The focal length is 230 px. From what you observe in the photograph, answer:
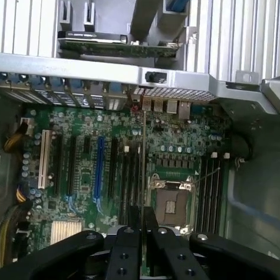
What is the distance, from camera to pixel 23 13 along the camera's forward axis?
1.170 feet

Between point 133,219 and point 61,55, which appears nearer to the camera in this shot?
point 133,219

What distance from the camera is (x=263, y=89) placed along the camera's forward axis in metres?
0.24

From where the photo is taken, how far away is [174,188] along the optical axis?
367mm

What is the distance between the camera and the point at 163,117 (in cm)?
36.8

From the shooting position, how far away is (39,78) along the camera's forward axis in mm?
223

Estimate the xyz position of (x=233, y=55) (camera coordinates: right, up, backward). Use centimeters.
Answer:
(16.0, 14.6, -41.2)

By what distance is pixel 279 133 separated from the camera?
27.6 centimetres

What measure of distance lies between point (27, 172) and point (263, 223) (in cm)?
32.5

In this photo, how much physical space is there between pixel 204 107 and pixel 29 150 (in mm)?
277

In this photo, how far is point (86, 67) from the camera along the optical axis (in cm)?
20.3

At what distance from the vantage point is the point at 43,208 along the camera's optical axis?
0.34 m

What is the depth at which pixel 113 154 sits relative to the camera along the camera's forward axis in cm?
35.1

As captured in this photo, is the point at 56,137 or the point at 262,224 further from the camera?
the point at 56,137

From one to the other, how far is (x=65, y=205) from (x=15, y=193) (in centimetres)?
7.6

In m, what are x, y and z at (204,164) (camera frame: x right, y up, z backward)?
(0.101, -0.038, -0.375)

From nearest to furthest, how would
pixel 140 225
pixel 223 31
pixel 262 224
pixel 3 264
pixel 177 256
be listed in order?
pixel 177 256
pixel 140 225
pixel 3 264
pixel 262 224
pixel 223 31

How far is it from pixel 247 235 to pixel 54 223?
0.899 feet

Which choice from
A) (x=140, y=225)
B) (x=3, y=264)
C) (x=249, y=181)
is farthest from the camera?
(x=249, y=181)

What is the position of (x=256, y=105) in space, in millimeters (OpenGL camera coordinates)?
(124, 36, -255)

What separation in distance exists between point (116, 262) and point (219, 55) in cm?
40.5

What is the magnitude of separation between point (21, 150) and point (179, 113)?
23.9 centimetres

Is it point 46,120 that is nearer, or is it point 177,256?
point 177,256
